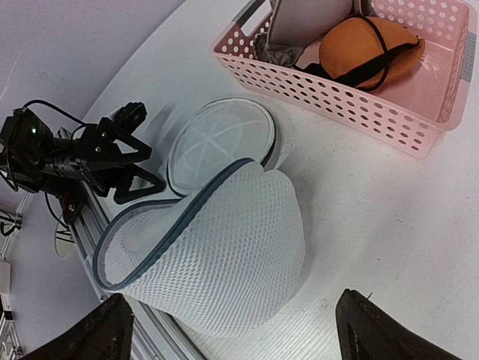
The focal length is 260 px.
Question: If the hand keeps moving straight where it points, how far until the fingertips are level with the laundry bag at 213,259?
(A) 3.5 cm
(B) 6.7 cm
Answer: B

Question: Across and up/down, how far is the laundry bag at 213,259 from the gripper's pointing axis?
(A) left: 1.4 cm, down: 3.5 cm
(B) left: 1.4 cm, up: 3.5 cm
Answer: A

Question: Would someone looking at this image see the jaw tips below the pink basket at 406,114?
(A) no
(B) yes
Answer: B

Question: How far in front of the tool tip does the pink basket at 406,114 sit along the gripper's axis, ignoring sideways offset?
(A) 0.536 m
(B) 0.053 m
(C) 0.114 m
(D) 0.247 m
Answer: C

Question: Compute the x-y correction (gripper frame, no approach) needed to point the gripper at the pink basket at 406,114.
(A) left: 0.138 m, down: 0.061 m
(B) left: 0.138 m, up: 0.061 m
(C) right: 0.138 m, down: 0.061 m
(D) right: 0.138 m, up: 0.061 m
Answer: D

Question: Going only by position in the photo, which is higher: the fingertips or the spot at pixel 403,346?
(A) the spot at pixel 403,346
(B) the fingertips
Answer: B

